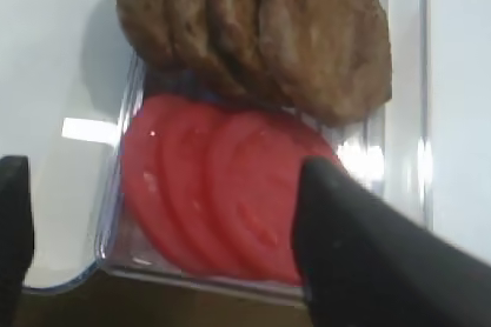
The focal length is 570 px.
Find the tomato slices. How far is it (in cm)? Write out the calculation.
Location: (227, 186)
Edge pixels: (210, 276), (239, 110)
Size in the image = sqrt((239 - 210)^2 + (276 - 110)^2) = 169 px
Actual size ≈ 7.6 cm
Distance = focal length * actual size / size in the image = 570 * 7.6 / 169 = 25.6 cm
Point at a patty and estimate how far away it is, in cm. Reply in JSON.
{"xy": [325, 29], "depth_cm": 26.8}
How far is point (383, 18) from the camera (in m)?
0.291
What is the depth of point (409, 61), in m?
0.304
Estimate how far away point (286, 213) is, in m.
0.246
